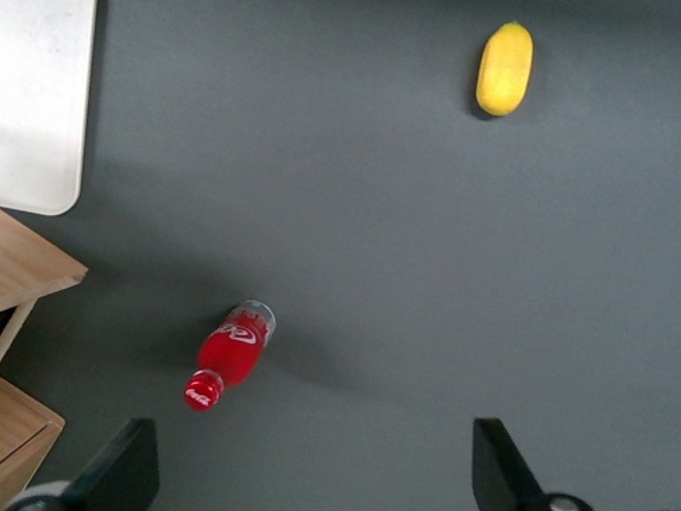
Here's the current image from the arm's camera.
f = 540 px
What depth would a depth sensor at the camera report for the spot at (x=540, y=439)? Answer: I'd say 63.3 centimeters.
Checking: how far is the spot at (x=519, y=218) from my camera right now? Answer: Roughly 58.2 centimeters.
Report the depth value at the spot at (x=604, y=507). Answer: About 64.7 centimeters.
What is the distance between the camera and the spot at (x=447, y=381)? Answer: Close to 62.5 centimeters.
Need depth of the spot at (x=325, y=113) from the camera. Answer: Looks like 57.1 centimeters.
